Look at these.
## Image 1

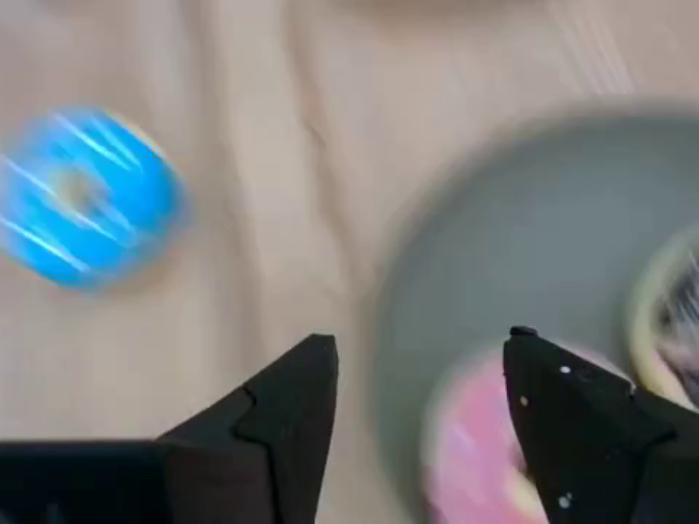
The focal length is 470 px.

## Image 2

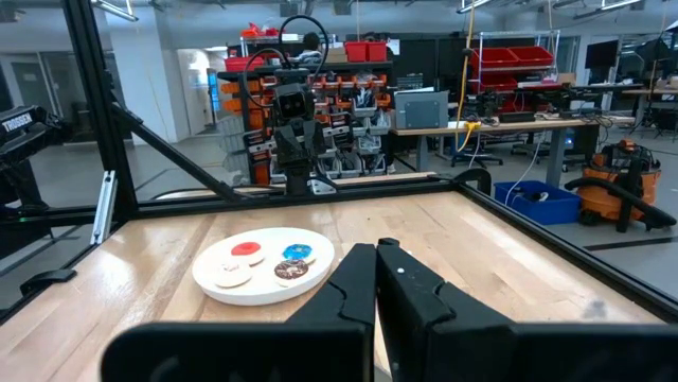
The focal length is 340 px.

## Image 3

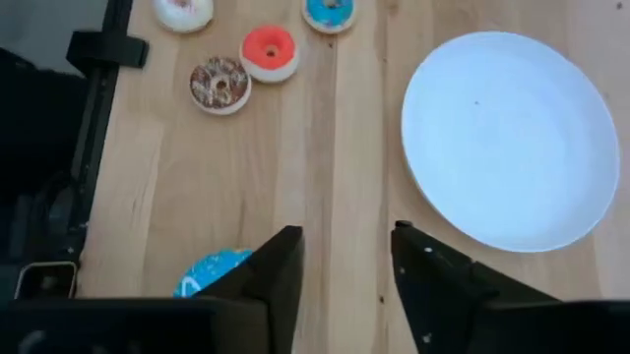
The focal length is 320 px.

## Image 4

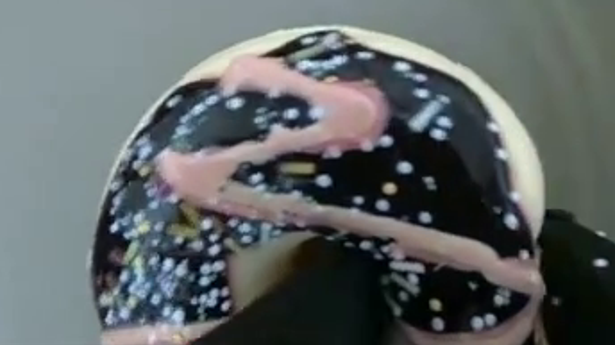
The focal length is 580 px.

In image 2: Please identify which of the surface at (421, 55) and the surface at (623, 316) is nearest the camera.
the surface at (623, 316)
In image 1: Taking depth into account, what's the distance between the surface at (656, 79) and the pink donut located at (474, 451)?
about 7.0 in
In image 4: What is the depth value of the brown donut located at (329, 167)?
about 3.1 in
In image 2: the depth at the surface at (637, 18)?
about 186.7 in
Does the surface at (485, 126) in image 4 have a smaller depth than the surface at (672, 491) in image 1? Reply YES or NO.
NO
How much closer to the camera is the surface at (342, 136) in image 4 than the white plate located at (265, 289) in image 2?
13.6 in
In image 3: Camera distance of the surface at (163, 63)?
about 10.5 in
